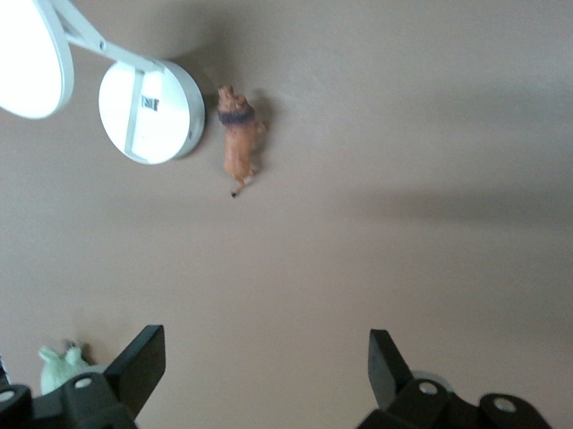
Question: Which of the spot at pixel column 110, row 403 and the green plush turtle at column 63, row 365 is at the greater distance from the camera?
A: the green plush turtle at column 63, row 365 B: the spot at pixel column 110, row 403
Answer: A

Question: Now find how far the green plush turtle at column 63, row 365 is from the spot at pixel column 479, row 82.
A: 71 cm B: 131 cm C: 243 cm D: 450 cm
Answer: A

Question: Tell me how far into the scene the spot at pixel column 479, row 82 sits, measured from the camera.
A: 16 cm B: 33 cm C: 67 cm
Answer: B

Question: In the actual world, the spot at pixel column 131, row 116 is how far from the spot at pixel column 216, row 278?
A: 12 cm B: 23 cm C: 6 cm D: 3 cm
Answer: B

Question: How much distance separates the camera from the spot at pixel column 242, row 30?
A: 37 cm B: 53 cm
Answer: A

